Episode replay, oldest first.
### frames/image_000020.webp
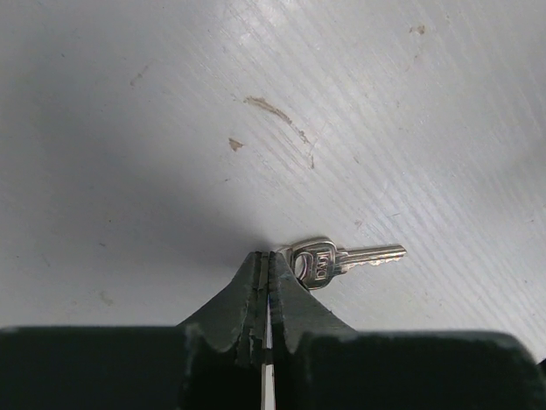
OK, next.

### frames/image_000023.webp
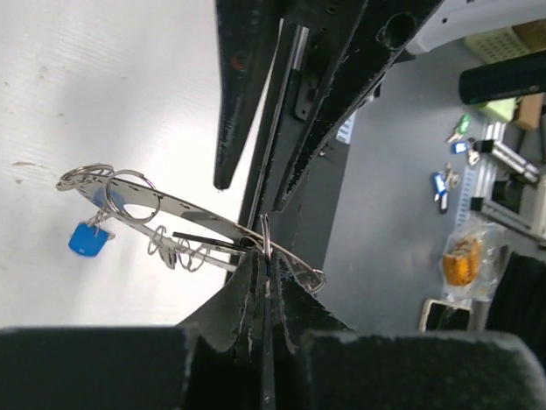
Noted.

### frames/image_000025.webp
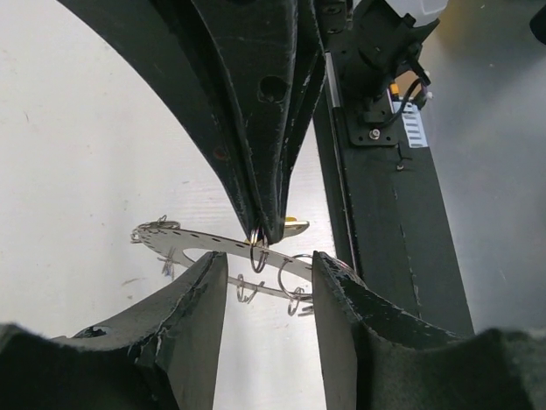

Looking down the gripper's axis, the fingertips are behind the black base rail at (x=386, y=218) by 221 millimetres.
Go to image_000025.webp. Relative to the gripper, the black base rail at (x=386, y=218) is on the right.
